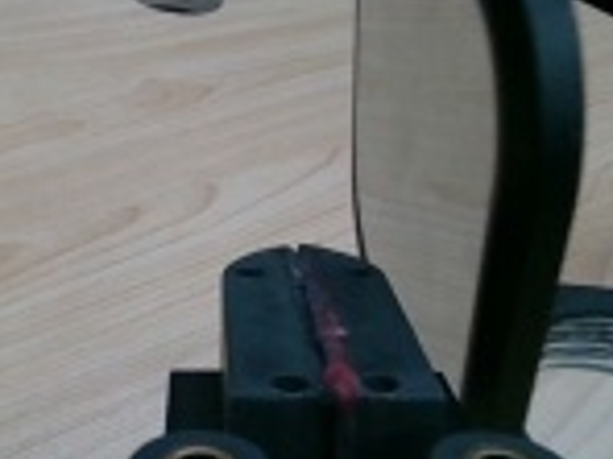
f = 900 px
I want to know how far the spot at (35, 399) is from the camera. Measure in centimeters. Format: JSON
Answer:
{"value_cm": 23.0}
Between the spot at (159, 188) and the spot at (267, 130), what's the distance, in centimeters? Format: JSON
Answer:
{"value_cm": 6.6}
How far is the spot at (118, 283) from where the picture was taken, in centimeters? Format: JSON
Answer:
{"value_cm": 27.5}
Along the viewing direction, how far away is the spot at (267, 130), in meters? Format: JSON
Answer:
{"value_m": 0.369}
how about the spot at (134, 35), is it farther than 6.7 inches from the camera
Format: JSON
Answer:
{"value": true}
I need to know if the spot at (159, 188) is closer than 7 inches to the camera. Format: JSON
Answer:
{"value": false}
